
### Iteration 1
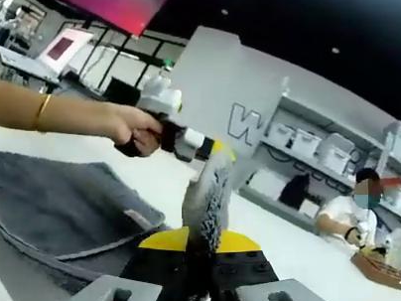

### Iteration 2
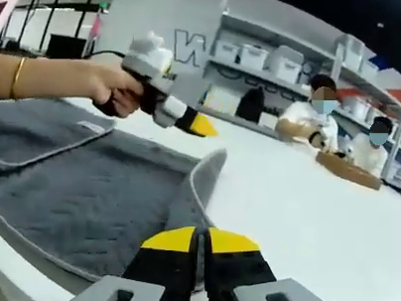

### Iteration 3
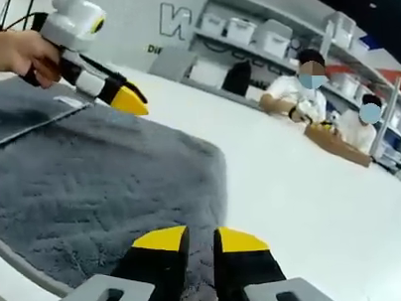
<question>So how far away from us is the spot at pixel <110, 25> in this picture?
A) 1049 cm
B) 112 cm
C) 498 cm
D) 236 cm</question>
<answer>D) 236 cm</answer>
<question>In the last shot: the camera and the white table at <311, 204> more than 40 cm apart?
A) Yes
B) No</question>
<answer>B) No</answer>
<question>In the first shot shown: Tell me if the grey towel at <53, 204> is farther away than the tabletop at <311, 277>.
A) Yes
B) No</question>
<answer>B) No</answer>
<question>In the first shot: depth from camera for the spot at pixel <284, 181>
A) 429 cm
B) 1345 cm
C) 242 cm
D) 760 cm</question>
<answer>C) 242 cm</answer>
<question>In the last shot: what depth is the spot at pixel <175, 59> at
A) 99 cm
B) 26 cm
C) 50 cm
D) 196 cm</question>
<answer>D) 196 cm</answer>
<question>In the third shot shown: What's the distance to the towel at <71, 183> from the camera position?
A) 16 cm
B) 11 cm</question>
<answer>A) 16 cm</answer>
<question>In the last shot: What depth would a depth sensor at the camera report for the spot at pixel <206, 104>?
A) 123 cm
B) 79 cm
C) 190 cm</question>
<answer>B) 79 cm</answer>
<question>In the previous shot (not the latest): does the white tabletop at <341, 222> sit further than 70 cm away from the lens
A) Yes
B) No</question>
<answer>B) No</answer>
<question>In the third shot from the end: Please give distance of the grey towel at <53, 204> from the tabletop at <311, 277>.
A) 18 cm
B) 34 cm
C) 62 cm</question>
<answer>C) 62 cm</answer>
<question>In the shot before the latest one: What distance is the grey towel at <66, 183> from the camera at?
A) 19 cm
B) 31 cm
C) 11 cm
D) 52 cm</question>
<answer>A) 19 cm</answer>
